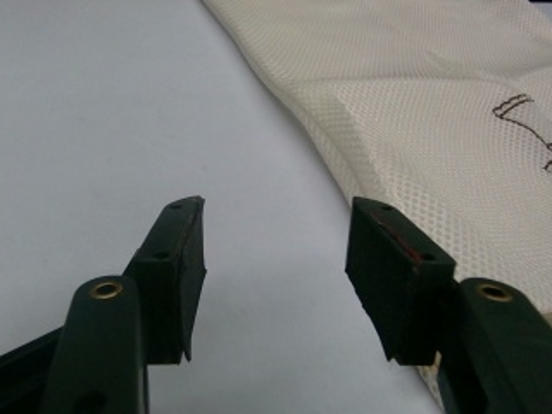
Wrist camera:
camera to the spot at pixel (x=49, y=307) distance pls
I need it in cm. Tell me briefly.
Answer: Roughly 13.9 cm.
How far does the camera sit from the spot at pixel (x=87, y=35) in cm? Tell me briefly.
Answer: 26.9 cm.
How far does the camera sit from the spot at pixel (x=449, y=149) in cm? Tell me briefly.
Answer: Looks like 25.9 cm.
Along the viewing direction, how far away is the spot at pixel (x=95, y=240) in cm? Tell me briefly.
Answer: 16.3 cm from the camera.
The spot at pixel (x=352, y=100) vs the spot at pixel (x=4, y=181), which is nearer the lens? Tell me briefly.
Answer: The spot at pixel (x=4, y=181), I think.
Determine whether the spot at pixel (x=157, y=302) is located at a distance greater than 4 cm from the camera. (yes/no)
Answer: yes
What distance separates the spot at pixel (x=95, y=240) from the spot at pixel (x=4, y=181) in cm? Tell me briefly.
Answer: Best guess: 5.9 cm.
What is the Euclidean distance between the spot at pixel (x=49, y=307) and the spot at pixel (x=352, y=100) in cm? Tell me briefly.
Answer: That's roughly 20.7 cm.
